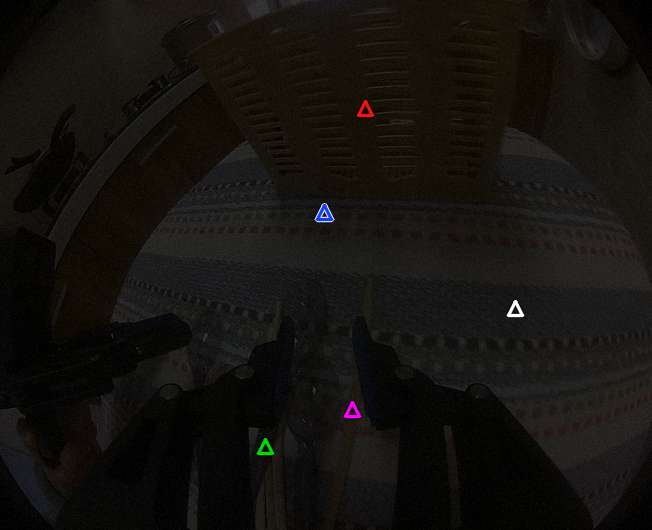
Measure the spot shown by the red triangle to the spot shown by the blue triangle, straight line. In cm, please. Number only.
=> 9.0
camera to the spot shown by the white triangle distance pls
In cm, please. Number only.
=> 11.9
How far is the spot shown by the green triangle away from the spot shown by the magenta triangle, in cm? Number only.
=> 6.0
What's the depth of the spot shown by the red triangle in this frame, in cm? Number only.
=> 11.8
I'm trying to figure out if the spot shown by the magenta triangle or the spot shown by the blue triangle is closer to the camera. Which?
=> spot shown by the magenta triangle
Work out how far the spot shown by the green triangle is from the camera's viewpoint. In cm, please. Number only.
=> 12.1
